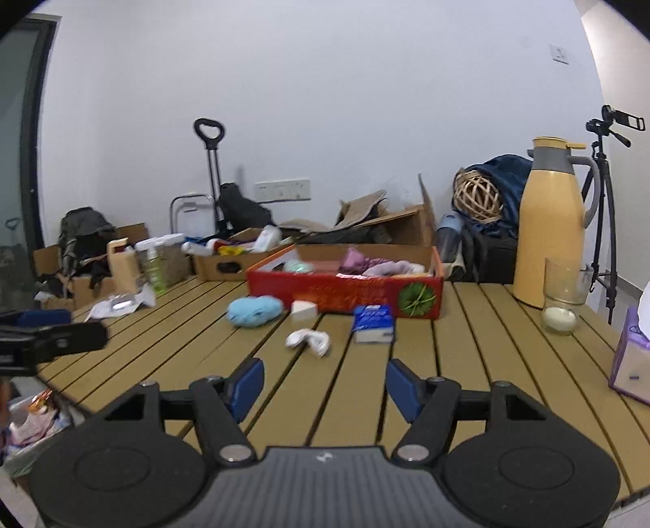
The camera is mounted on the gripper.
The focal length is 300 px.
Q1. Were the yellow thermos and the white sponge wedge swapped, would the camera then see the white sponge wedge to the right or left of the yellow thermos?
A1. Right

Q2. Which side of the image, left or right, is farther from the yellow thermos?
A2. Left

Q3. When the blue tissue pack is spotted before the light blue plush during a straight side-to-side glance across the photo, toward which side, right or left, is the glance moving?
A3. Left

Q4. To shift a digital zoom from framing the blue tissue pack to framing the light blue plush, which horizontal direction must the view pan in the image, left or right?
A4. Left

